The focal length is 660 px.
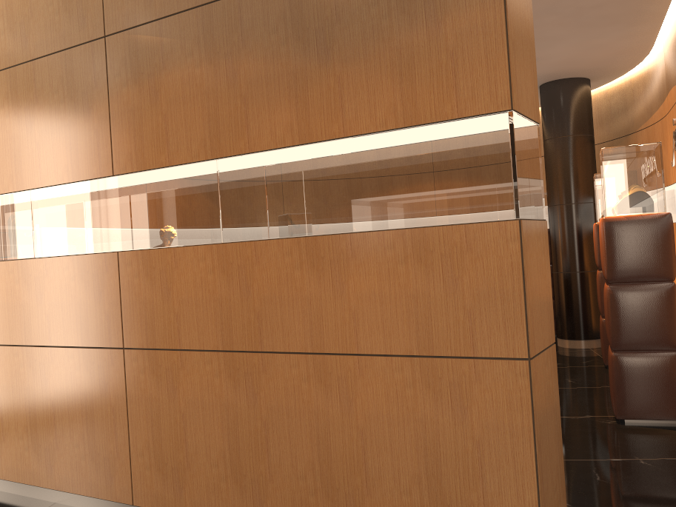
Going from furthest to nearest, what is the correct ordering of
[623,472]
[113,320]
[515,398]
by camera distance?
1. [623,472]
2. [113,320]
3. [515,398]

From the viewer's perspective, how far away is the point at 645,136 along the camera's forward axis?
305 inches

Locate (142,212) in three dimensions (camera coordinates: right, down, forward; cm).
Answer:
(-101, -21, 340)

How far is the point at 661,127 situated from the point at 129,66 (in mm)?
6011

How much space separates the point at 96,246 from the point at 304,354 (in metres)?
1.44

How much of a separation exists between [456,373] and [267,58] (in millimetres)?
1606

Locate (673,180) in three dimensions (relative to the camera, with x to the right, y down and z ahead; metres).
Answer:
(3.50, -0.76, 6.79)

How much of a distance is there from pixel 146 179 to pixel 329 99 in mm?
1146

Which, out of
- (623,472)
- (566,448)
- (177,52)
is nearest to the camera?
(177,52)

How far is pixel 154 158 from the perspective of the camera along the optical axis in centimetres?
334

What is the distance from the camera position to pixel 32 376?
3.91 m

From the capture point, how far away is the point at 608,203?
4734 mm

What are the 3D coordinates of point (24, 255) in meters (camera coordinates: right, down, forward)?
(-1.86, 0.01, 3.92)

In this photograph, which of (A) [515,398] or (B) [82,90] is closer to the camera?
(A) [515,398]

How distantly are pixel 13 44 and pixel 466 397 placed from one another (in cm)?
331

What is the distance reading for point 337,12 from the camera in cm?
276

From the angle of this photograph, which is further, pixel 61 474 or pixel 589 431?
pixel 589 431

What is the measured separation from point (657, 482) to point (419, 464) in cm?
174

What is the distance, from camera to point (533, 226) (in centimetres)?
254

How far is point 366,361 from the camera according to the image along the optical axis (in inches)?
108

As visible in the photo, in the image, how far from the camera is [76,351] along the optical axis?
370 cm

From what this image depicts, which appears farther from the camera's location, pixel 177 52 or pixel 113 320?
pixel 113 320

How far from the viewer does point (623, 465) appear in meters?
3.89
